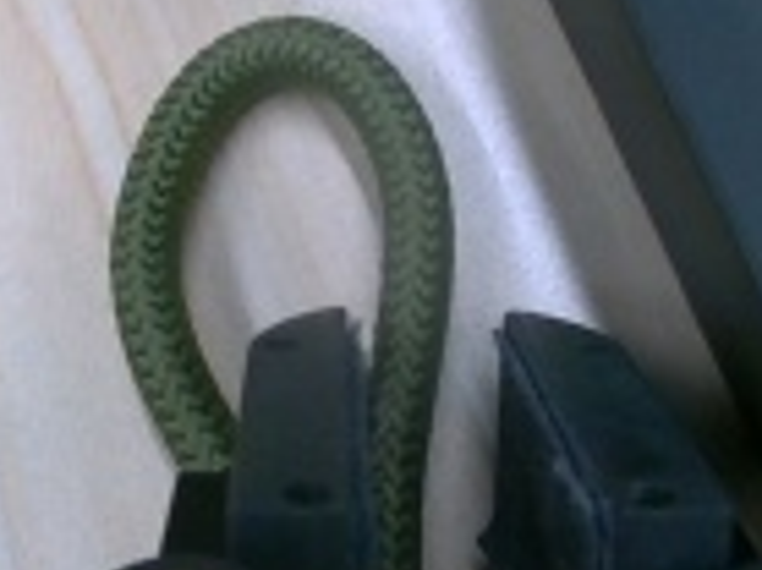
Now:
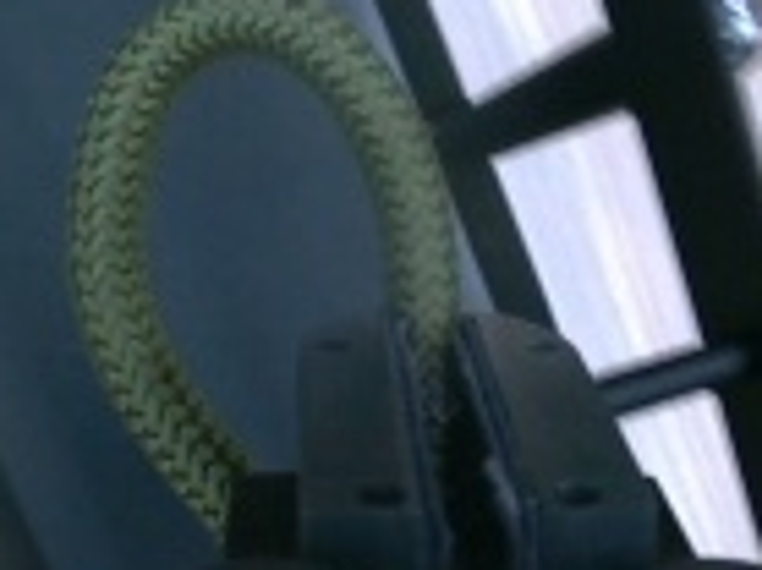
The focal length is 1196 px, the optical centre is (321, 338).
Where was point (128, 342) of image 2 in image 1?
moved
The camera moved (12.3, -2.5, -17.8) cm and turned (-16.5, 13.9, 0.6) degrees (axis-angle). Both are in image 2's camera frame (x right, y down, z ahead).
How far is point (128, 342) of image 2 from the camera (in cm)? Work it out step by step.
In image 1: it moved, so can't triangulate
Depth by eye ≈ 11.8 cm
